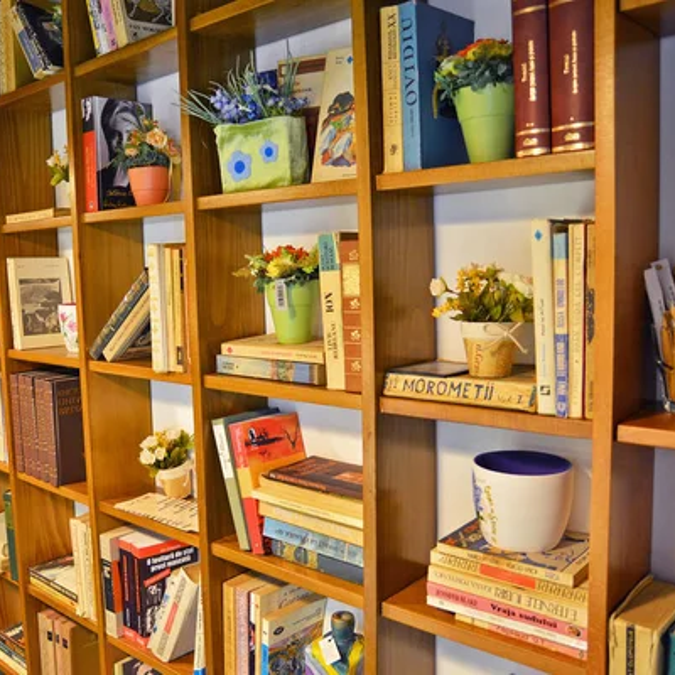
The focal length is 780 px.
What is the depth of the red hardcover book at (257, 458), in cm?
158.7
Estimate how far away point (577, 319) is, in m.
1.051
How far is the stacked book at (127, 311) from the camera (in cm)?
181.0
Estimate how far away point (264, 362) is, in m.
1.475
